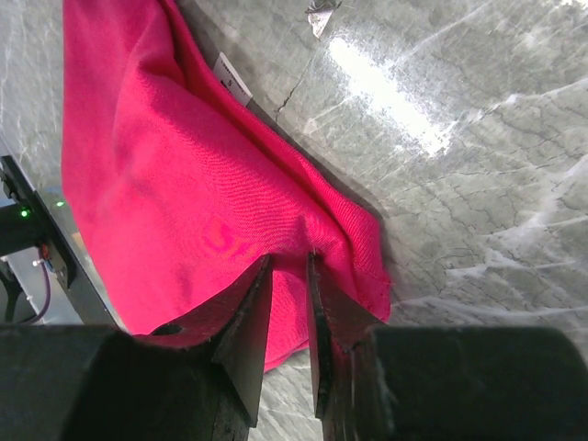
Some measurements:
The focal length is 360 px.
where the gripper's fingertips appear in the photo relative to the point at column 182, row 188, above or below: Below
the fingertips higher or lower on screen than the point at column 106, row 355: Higher
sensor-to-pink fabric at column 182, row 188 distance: 17.0 centimetres
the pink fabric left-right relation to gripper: Left
